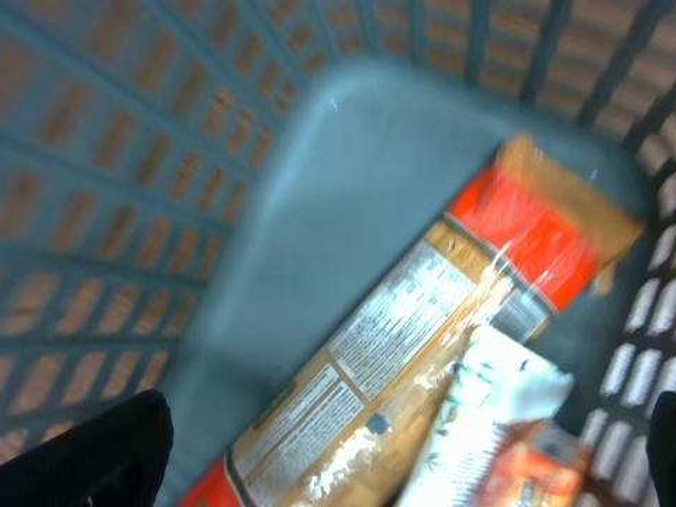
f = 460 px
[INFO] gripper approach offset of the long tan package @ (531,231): 15.0 cm
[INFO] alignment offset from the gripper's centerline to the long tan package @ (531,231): 6.7 cm to the right and 2.2 cm down
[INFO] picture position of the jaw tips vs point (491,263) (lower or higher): lower
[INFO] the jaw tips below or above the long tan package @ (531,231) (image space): below
